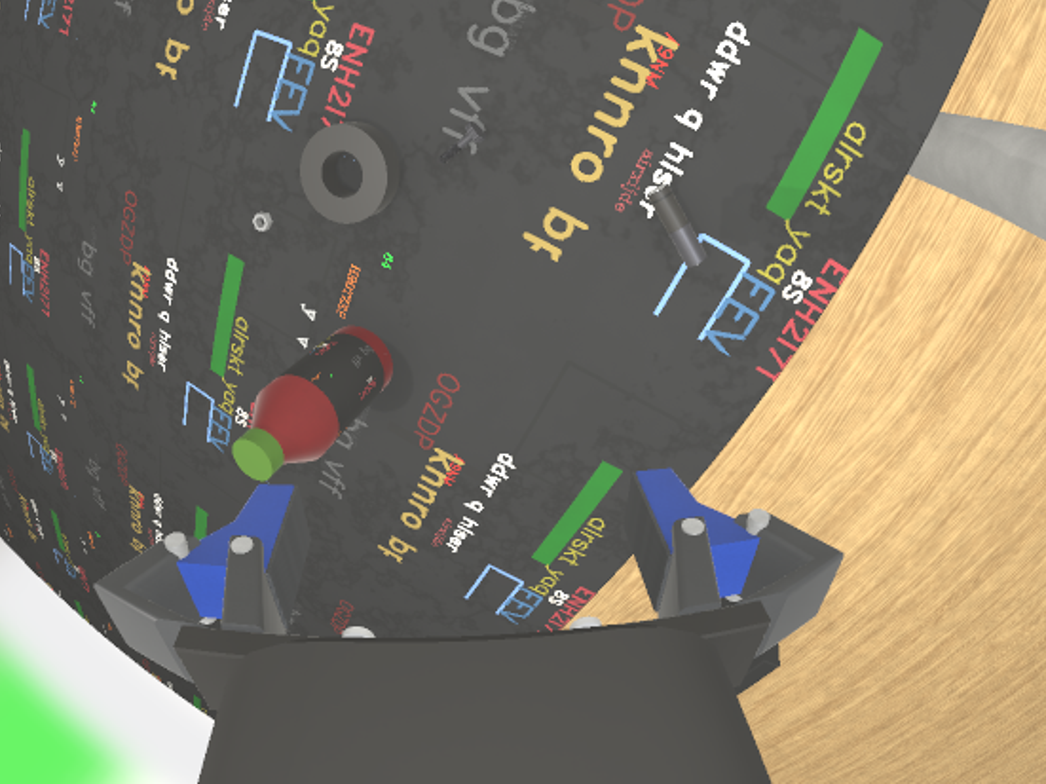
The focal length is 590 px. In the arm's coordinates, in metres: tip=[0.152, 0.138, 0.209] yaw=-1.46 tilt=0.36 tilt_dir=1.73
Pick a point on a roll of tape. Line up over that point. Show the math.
Roll of tape: pixel (327, 181)
Where the gripper would land: (601, 234)
Error right in the picture ≈ -0.183 m
Error up in the picture ≈ 0.031 m
Picture right, in the arm's axes = (cos(yaw), sin(yaw)) = (cos(-1.46), sin(-1.46)) = (0.111, -0.994)
Picture up, in the arm's axes = (-sin(yaw), cos(yaw)) = (0.994, 0.111)
Move = error right * picture right + error up * picture up = -0.183 * (0.111, -0.994) + 0.031 * (0.994, 0.111) = (0.011, 0.185) m
Target = tip + move = (0.152, 0.138) + (0.011, 0.185) = (0.163, 0.323) m
Distance to move = sqrt(0.011^2 + 0.185^2) = 0.185 m
Lined up already (within 0.02 m)? 0.185 >= 0.02, so no
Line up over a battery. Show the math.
Battery: pixel (676, 224)
Where the gripper would land: (601, 234)
Error right in the picture ≈ 0.046 m
Error up in the picture ≈ 0.013 m
Picture right, in the arm's axes = (cos(yaw), sin(yaw)) = (cos(-1.46), sin(-1.46)) = (0.111, -0.994)
Picture up, in the arm's axes = (-sin(yaw), cos(yaw)) = (0.994, 0.111)
Move = error right * picture right + error up * picture up = 0.046 * (0.111, -0.994) + 0.013 * (0.994, 0.111) = (0.018, -0.044) m
Target = tip + move = (0.152, 0.138) + (0.018, -0.044) = (0.170, 0.094) m
Distance to move = sqrt(0.018^2 + (-0.044)^2) = 0.048 m
Lined up already (within 0.02 m)? 0.048 >= 0.02, so no
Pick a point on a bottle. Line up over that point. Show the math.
Bottle: pixel (314, 401)
Where the gripper would land: (601, 234)
Error right in the picture ≈ -0.158 m
Error up in the picture ≈ -0.090 m
Picture right, in the arm's axes = (cos(yaw), sin(yaw)) = (cos(-1.46), sin(-1.46)) = (0.111, -0.994)
Picture up, in the arm's axes = (-sin(yaw), cos(yaw)) = (0.994, 0.111)
Move = error right * picture right + error up * picture up = -0.158 * (0.111, -0.994) + (-0.090) * (0.994, 0.111) = (-0.107, 0.147) m
Target = tip + move = (0.152, 0.138) + (-0.107, 0.147) = (0.045, 0.285) m
Distance to move = sqrt((-0.107)^2 + 0.147^2) = 0.182 m
Lined up already (within 0.02 m)? 0.182 >= 0.02, so no
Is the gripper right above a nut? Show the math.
Nut: pixel (259, 221)
Where the gripper would land: (601, 234)
Error right in the picture ≈ -0.257 m
Error up in the picture ≈ -0.001 m
Picture right, in the arm's axes = (cos(yaw), sin(yaw)) = (cos(-1.46), sin(-1.46)) = (0.111, -0.994)
Picture up, in the arm's axes = (-sin(yaw), cos(yaw)) = (0.994, 0.111)
Move = error right * picture right + error up * picture up = -0.257 * (0.111, -0.994) + (-0.001) * (0.994, 0.111) = (-0.030, 0.255) m
Target = tip + move = (0.152, 0.138) + (-0.030, 0.255) = (0.122, 0.393) m
Distance to move = sqrt((-0.030)^2 + 0.255^2) = 0.257 m
Lined up (within 0.02 m)? 0.257 >= 0.02, so no
